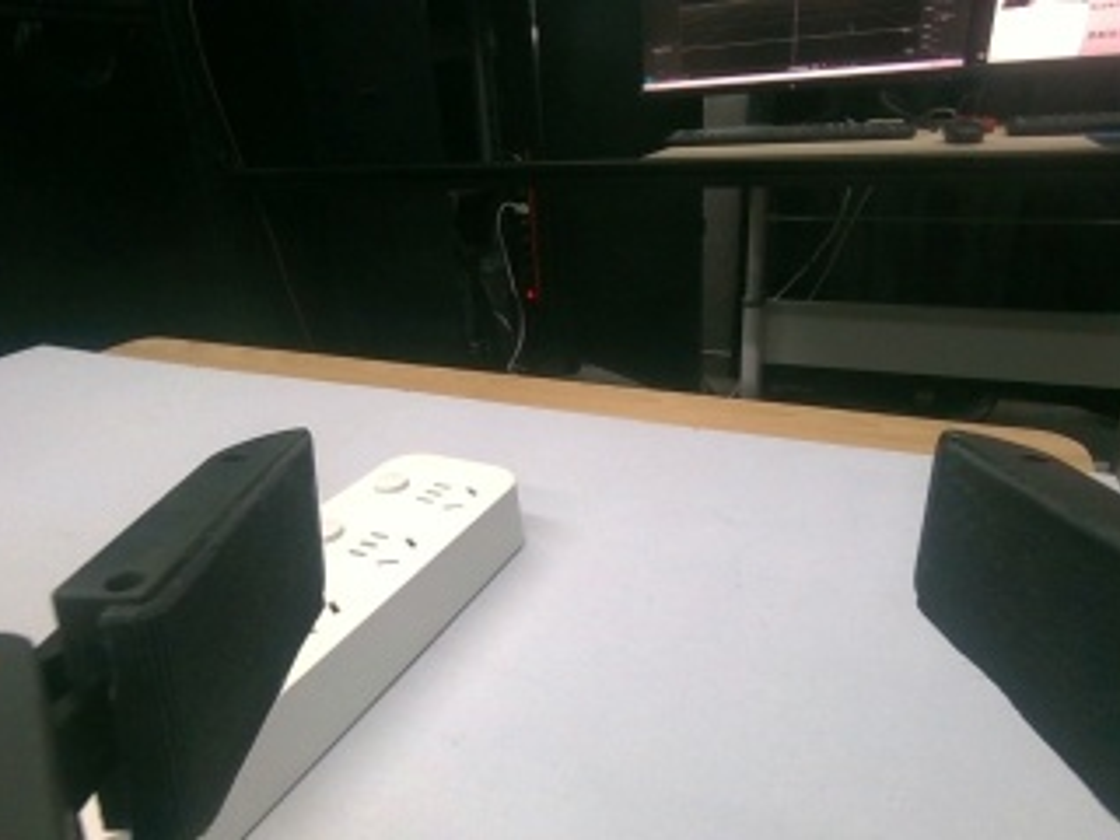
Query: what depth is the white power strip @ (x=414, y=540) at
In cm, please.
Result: 28.6
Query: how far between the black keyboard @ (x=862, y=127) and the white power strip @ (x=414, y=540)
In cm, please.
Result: 135.0
